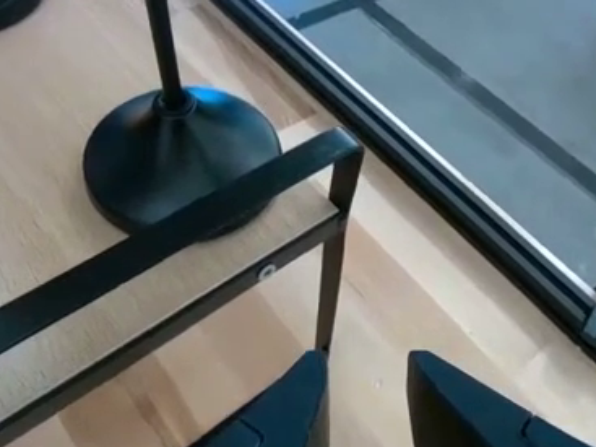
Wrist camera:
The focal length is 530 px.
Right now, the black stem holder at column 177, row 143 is 10.8 centimetres from the gripper tips.
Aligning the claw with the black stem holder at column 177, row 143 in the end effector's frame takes 6.0 centimetres to the left and 4.0 centimetres up.
